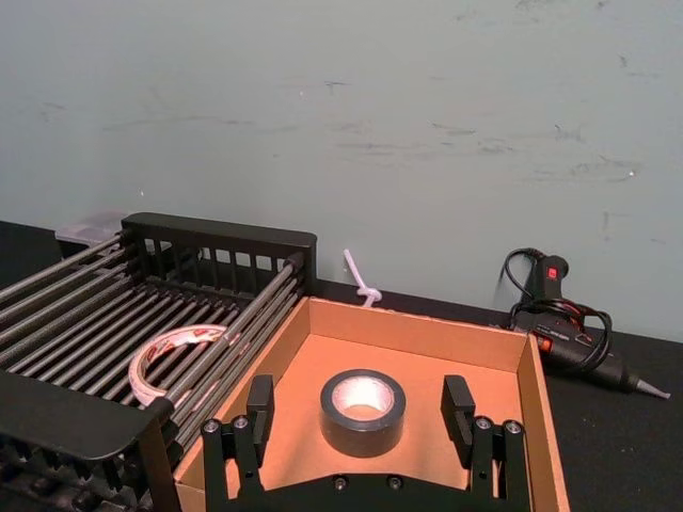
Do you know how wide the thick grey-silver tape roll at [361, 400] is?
Close to 55 millimeters.
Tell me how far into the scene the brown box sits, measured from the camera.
Roughly 397 millimeters.
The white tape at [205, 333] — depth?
It's about 366 millimeters away.
